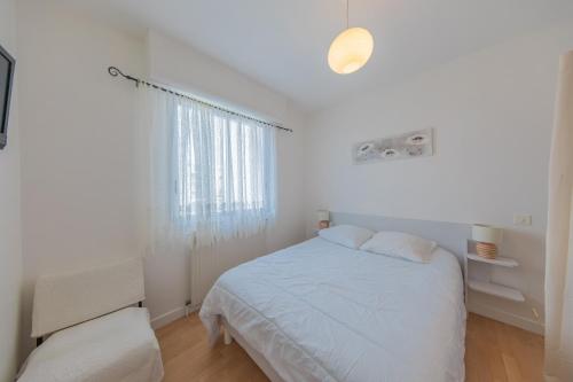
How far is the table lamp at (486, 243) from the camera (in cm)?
173.9
